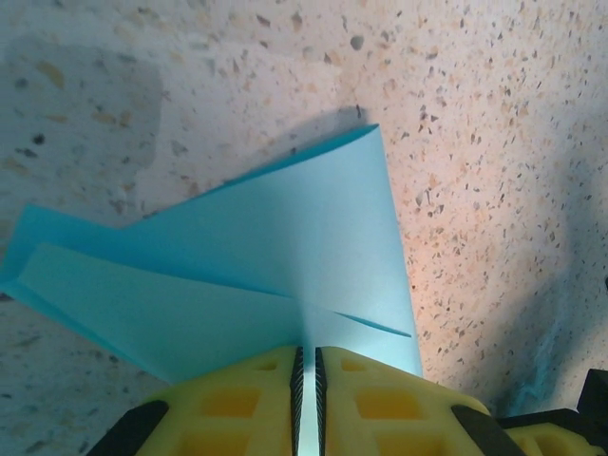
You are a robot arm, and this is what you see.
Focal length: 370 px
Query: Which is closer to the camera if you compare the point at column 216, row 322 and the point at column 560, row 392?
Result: The point at column 216, row 322.
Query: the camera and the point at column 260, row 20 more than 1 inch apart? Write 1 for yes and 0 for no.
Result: 1
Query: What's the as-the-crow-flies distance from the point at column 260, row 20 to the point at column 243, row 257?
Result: Close to 1.9 inches.
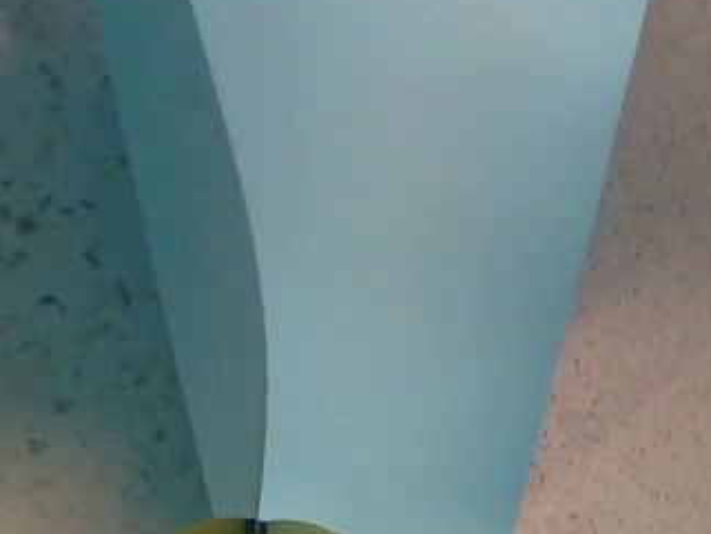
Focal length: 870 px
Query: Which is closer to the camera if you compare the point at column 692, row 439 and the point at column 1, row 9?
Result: The point at column 1, row 9.
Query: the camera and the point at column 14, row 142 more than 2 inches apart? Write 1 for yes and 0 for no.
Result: 1
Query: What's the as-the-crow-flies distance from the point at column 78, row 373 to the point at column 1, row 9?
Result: Close to 2.2 inches.
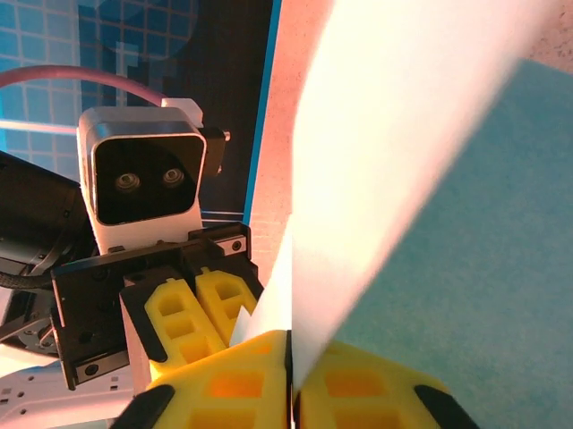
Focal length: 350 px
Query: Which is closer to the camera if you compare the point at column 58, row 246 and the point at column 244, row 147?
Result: The point at column 58, row 246.
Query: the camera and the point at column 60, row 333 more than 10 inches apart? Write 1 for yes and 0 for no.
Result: 0
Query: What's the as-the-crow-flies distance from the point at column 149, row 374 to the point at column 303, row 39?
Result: Close to 17.9 inches.
